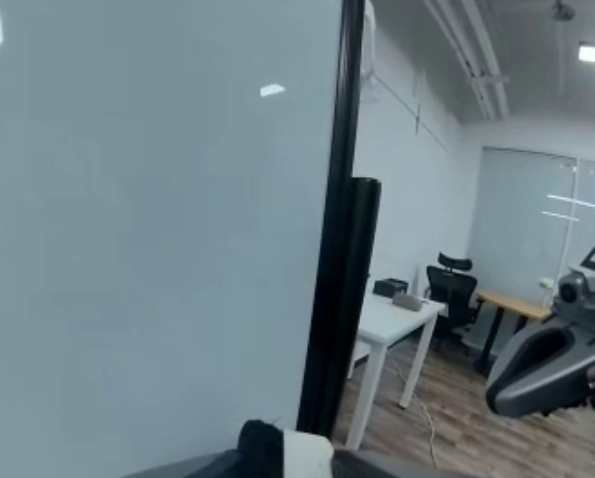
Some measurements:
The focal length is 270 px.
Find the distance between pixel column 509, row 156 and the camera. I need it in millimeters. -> I'd say 2986mm.
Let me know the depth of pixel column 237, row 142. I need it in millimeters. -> 110mm, roughly.
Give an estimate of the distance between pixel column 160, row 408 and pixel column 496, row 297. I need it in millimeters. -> The distance is about 3408mm.
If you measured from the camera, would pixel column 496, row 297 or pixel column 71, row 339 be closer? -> Pixel column 71, row 339, I think.
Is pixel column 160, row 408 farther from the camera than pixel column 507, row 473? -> no
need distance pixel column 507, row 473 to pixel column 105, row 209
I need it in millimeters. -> About 2096mm apart.
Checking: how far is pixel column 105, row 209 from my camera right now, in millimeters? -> 76mm or so.
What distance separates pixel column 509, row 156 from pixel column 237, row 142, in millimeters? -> It comes to 3993mm.
